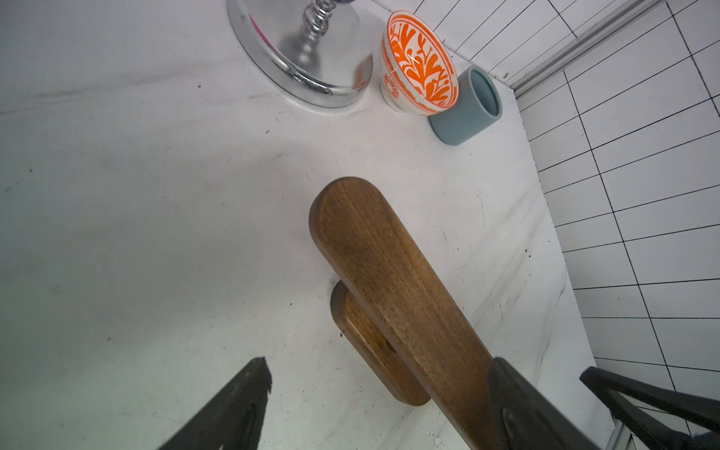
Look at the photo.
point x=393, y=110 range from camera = 12.8 inches
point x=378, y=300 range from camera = 5.7 inches
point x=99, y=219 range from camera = 5.7 inches
